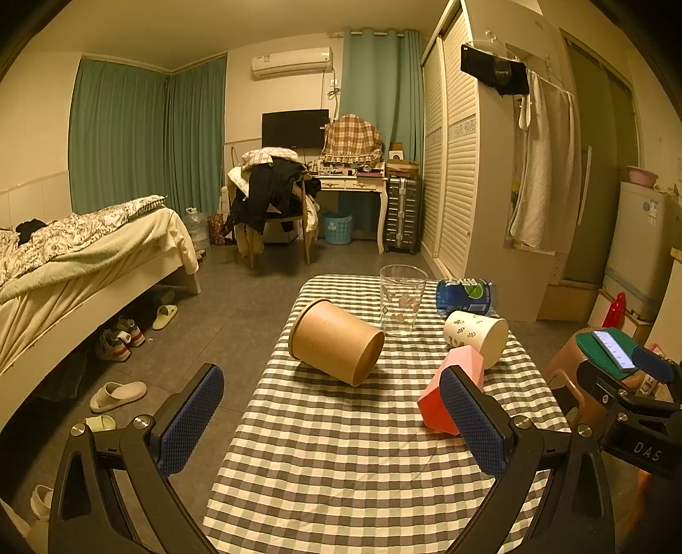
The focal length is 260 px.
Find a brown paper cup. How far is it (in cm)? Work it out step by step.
Location: (327, 337)
Endpoints: (321, 370), (349, 313)
Apparent size = √((349 − 321)² + (370 − 313)²) = 64 px
True size ≈ 7.2 cm
Depth = focal length × true size ÷ apparent size = 260 × 7.2 ÷ 64 = 29.2 cm
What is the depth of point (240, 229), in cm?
195.1
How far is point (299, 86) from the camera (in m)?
2.136
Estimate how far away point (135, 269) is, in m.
1.013
